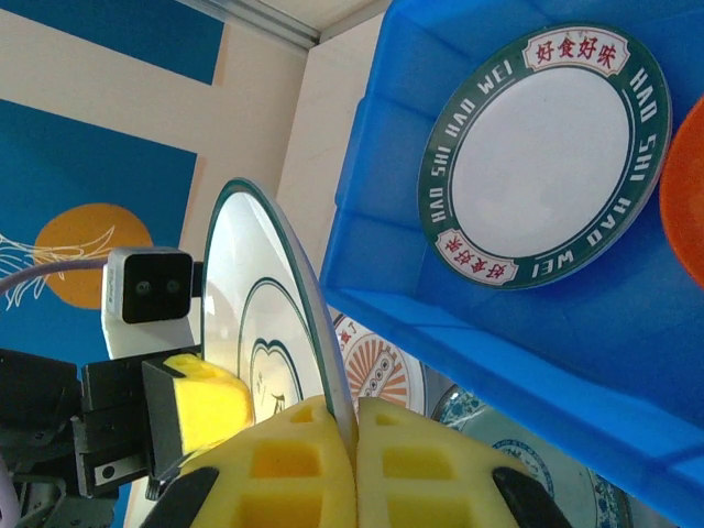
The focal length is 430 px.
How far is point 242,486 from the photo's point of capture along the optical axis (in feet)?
0.193

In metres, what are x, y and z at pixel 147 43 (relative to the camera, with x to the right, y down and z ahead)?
(-0.291, -0.318, 0.617)

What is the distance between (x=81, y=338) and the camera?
2.116 feet

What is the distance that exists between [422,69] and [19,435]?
0.373 metres

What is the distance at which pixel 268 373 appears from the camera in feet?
0.567

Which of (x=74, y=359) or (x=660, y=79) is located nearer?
(x=660, y=79)

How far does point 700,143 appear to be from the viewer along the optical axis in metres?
0.215

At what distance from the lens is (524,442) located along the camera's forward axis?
0.285 metres

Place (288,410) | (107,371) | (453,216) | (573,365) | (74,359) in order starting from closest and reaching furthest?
(288,410) → (107,371) → (573,365) → (453,216) → (74,359)

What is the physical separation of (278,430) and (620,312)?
0.240m

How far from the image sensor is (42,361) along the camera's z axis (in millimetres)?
275

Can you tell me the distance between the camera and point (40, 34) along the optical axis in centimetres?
55.6

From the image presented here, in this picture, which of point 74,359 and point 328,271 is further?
point 74,359

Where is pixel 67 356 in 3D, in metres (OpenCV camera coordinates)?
(-0.422, 0.139, 0.640)

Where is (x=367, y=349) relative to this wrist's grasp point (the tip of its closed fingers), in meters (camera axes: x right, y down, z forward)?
(0.017, 0.053, 0.345)

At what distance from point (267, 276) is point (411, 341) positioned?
0.123 meters

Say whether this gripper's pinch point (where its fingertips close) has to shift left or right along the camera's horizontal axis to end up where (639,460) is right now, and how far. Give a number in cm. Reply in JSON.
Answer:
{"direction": "right", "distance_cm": 10.2}

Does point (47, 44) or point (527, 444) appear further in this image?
point (47, 44)

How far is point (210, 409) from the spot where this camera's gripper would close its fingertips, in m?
0.121

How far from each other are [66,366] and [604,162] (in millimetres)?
359

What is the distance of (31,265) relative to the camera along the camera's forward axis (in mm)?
596

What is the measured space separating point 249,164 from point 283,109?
11.1cm

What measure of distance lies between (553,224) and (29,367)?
0.337 m

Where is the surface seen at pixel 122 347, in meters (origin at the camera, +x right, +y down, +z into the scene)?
(-0.129, 0.047, 0.243)

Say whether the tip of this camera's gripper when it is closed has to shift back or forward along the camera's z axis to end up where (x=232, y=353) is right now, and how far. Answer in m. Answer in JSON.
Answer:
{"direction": "forward", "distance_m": 0.108}

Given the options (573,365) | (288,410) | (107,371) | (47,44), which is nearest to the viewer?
(288,410)

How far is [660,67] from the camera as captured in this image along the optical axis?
0.224 meters
